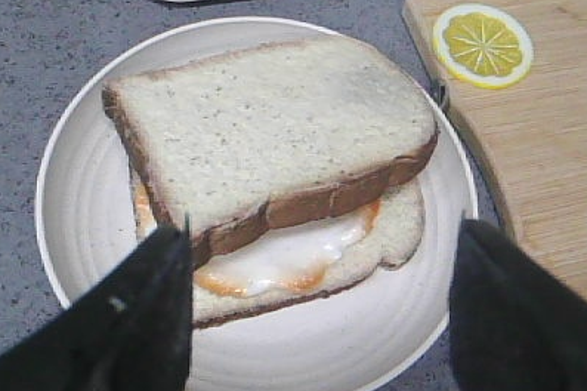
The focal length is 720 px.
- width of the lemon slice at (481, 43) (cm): 6
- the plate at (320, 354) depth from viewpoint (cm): 31
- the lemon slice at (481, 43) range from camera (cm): 41
